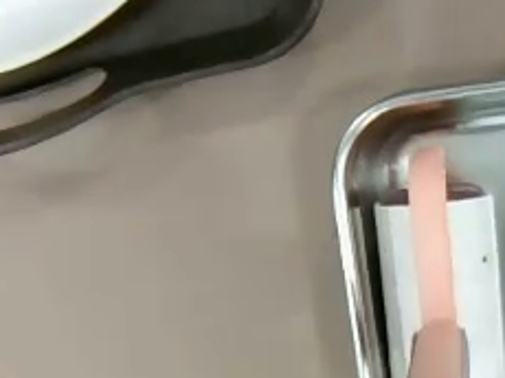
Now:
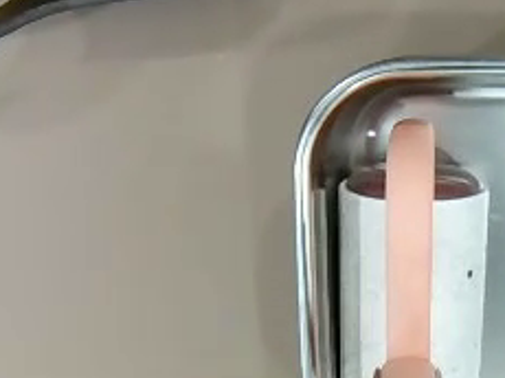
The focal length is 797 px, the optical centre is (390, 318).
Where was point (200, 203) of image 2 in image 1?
[263, 242]
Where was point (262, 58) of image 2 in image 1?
[301, 119]
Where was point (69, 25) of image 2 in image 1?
[144, 108]
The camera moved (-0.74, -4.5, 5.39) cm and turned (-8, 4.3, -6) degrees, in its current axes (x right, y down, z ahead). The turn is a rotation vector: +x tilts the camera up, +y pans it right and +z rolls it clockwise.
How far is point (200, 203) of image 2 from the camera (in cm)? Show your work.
Same point in image 1: (263, 242)
Lens distortion: small
With the camera's turn undone = (263, 242) rotated by (8, -4.3, 6) degrees = (212, 109)
Shift in y = 109 − 203 = -94 px
Pixels from centre = 109 − 318 = -209 px
Depth = (focal length × move down − pixels from centre × move ahead) ÷ shift = (797 × (-4.5) − (-209) × 5.39) ÷ (-94) = (-3586.5 − (-1126.51)) ÷ (-94) = -2459.99 ÷ (-94) = 26.2 cm
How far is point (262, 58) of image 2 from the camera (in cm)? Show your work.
Same point in image 1: (301, 119)
Lens distortion: too large to triangulate
Depth by eye ≈ 24.5 cm
